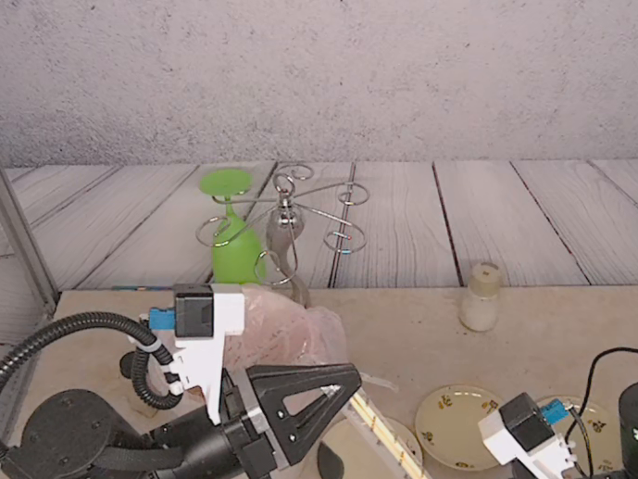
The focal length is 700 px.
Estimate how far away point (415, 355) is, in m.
1.162
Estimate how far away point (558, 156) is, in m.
1.074
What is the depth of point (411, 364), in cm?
114.6
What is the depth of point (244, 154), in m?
1.072
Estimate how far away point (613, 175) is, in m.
1.102
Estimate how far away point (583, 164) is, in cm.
108.7
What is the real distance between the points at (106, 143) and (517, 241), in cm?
68.4
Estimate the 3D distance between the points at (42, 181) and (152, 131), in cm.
20.8
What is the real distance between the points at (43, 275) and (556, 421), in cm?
99.7
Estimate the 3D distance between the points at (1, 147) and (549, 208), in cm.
86.5
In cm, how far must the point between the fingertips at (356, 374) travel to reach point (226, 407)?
10.2
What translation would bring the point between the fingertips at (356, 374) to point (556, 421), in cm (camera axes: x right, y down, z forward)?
14.9, 3.5, 0.5
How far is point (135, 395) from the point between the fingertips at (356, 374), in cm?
15.9
